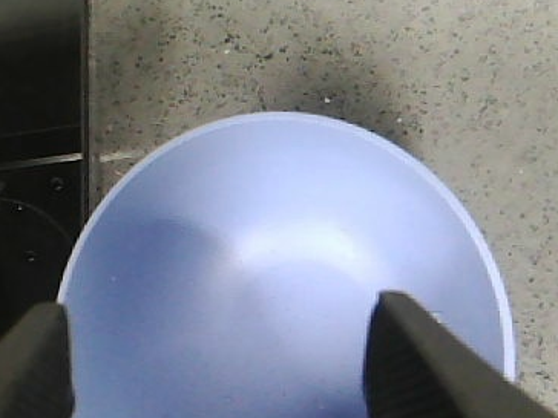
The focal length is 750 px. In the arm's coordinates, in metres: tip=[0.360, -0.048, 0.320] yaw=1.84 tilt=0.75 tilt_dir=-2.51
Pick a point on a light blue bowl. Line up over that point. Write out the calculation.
Light blue bowl: pixel (229, 270)
Going straight down, the gripper lands at: (382, 380)
Error right in the image ≈ -0.057 m
Error up in the image ≈ 0.046 m
Image right, in the arm's axes = (cos(yaw), sin(yaw)) = (cos(1.84), sin(1.84)) = (-0.266, 0.964)
Image up, in the arm's axes = (-sin(yaw), cos(yaw)) = (-0.964, -0.266)
Move = error right × image right + error up × image up = -0.057 × (-0.266, 0.964) + 0.046 × (-0.964, -0.266) = (-0.029, -0.067) m
Goal = tip + move = (0.360, -0.048) + (-0.029, -0.067) = (0.331, -0.115) m
Length of the move = √((-0.029)² + (-0.067)²) = 0.073 m
Lined up to begin with (within 0.02 m)? 0.073 ≥ 0.02, so no
